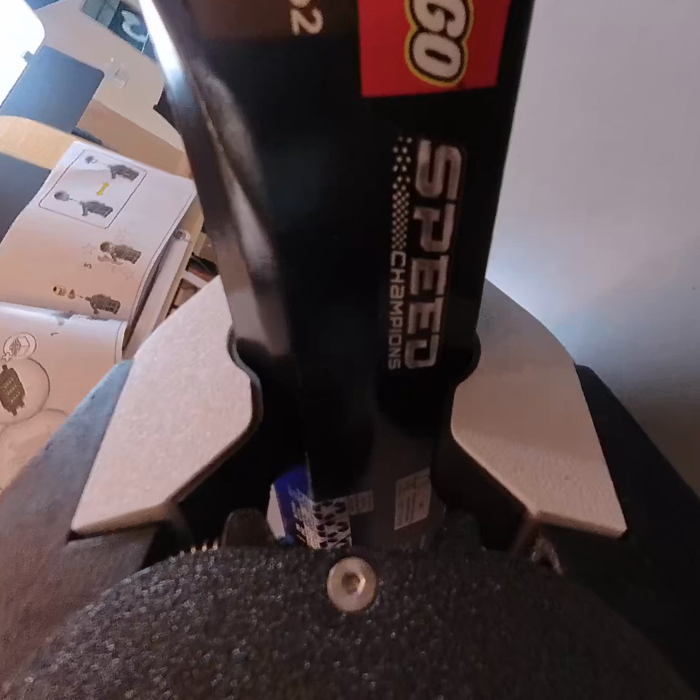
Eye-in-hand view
I'm wondering how far the black set box at (379,187) is from the pale worktop at (661,135). Answer: Approximately 25.3 cm
Please report how much more distance separates the camera from pixel (77,319) than from the black set box at (379,187). Answer: Approximately 30.9 cm
Would you say pixel (397,175) is behind the pale worktop at (661,135), depth-wise, from the camera's view? Reply YES or NO. Answer: NO
If you measured from the camera, would pixel (260,619) or pixel (635,41) be closer? Answer: Pixel (260,619)
How far is pixel (77,319) from pixel (397,175)? Answer: Approximately 39.8 cm
